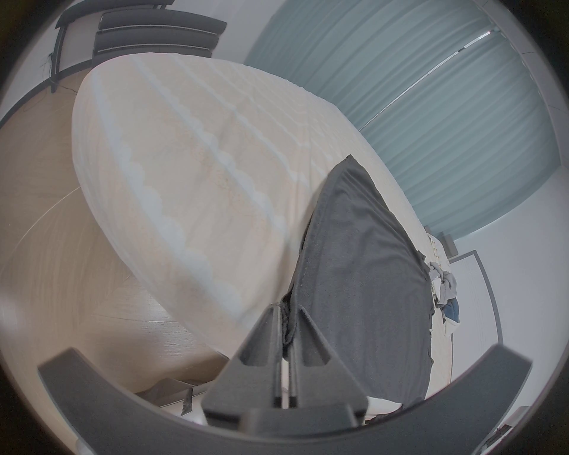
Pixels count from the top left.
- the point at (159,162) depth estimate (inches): 4
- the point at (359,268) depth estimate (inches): 7
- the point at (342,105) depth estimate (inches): 48
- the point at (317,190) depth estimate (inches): 8
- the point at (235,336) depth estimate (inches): 4
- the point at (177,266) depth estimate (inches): 3
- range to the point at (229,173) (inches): 5
